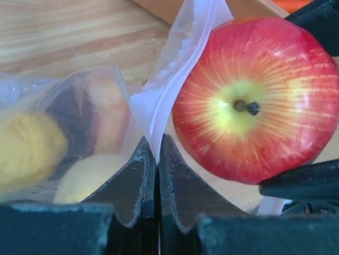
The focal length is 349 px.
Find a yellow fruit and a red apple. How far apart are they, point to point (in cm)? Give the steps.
Yellow fruit: at (10, 150), depth ≈ 25.1 cm
Red apple: at (258, 100), depth ≈ 13.8 cm
Difference in the image plane ≈ 15.1 cm
Depth difference = 25.1 − 13.8 = 11.3 cm
Straight-line distance = √(difference in the image plane² + depth difference²) = √(15.1² + 11.3²) = 18.9 cm
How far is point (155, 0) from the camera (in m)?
0.405
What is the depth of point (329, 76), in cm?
13.8
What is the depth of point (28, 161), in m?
0.253
